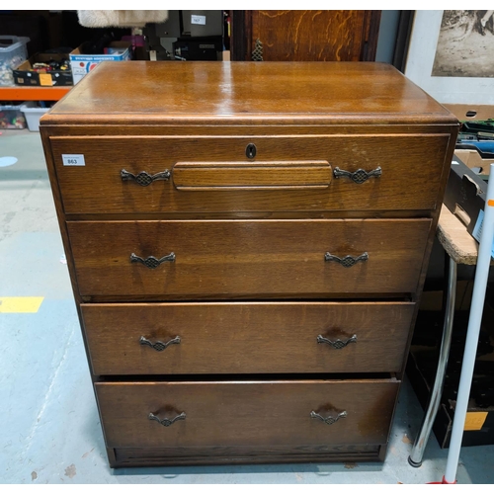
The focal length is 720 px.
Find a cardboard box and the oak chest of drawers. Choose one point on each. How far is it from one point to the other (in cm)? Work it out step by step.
Cardboard box: at (93, 60), depth ≈ 326.0 cm
Oak chest of drawers: at (248, 252), depth ≈ 151.2 cm
Gap in the image plane ≈ 109.9 cm
Depth gap = 326.0 − 151.2 = 174.8 cm
Distance = √(gap in the image plane² + depth gap²) = √(109.9² + 174.8²) = 206.5 cm
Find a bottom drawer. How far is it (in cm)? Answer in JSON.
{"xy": [246, 412], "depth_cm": 172.7}
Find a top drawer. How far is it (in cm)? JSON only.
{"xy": [249, 173], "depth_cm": 142.2}
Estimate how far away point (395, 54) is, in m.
2.09
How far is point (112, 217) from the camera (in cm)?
146.9
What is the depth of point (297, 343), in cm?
163.1
